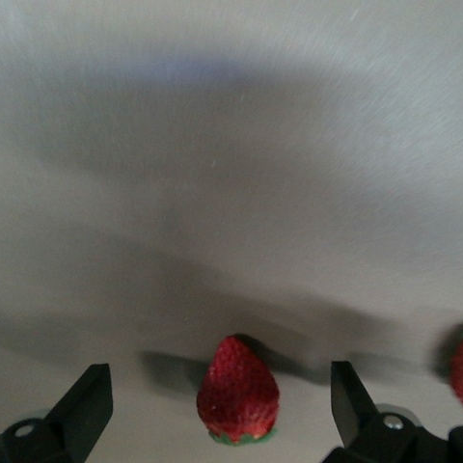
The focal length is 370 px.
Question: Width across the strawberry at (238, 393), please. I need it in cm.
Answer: 3.0

